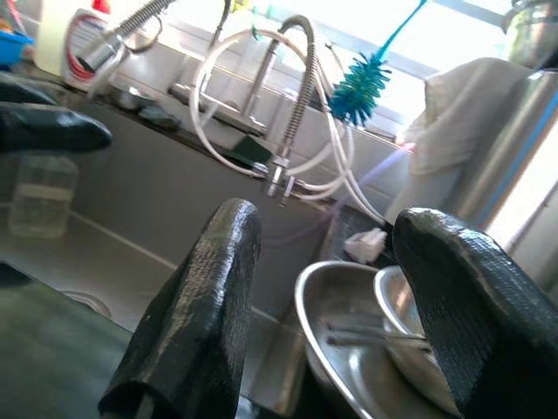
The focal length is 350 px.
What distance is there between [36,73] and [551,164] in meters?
0.714

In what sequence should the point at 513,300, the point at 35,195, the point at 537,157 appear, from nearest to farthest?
1. the point at 513,300
2. the point at 537,157
3. the point at 35,195

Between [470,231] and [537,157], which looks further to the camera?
[537,157]

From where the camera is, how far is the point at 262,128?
21.99 inches

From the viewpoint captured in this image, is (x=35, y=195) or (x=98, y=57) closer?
(x=98, y=57)

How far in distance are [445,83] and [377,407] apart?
379mm

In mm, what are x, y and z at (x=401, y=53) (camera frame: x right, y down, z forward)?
(195, -237, 555)

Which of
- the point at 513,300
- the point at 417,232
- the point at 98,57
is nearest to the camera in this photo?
the point at 513,300

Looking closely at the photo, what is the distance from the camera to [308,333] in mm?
170

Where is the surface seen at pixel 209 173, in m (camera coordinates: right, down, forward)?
(-0.111, -0.049, 0.568)

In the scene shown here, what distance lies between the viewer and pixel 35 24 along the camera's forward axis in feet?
2.050

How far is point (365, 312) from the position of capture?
0.764ft

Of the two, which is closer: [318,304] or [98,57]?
[318,304]

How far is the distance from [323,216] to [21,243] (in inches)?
18.07

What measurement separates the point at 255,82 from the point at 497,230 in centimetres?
39.4

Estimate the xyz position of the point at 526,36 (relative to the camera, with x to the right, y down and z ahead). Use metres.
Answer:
(0.288, -0.194, 0.407)

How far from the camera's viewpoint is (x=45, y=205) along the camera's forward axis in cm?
54.2

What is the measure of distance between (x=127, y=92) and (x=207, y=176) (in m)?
0.207

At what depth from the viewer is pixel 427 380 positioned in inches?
7.33

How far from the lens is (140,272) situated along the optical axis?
1.891ft

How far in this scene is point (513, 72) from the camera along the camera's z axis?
38.9cm

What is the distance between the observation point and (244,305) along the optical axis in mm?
73

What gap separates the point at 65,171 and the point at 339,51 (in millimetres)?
468
